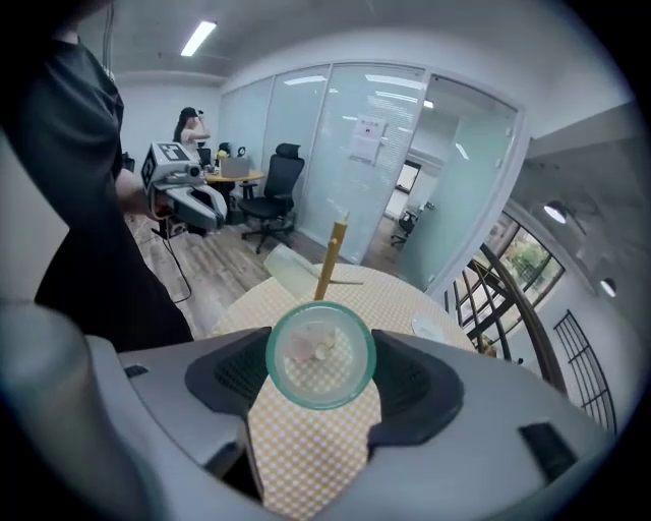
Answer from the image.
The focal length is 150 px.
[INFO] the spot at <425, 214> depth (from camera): 1.90 m
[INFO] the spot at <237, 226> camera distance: 2.16 m
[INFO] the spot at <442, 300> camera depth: 1.54 m
